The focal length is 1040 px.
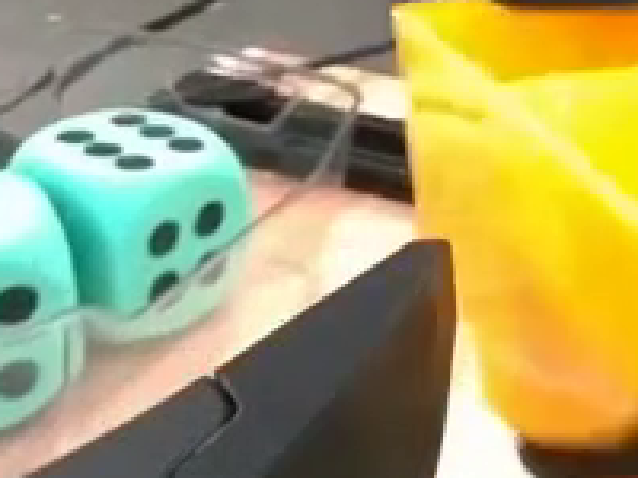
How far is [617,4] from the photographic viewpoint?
0.387 feet

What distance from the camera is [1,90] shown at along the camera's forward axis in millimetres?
2886

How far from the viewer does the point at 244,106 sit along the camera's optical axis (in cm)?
62.4

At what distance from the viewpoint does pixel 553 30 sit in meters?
0.123

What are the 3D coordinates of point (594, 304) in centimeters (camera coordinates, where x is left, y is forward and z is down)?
(-2.5, 9.3, 0.6)

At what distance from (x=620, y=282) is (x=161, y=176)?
15.80 inches

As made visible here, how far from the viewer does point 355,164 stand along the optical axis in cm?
65.2

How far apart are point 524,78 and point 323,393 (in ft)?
0.201

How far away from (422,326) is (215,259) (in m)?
0.419

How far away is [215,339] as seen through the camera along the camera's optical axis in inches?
20.26

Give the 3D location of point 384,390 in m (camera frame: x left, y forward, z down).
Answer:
(-0.005, 0.083, 0.012)

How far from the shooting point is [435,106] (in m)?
0.120

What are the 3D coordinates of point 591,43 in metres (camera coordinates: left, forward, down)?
(-0.033, 0.122, -0.024)

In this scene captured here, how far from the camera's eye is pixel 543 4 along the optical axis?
0.118m

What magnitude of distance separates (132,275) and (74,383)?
0.161ft

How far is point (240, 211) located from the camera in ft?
1.687
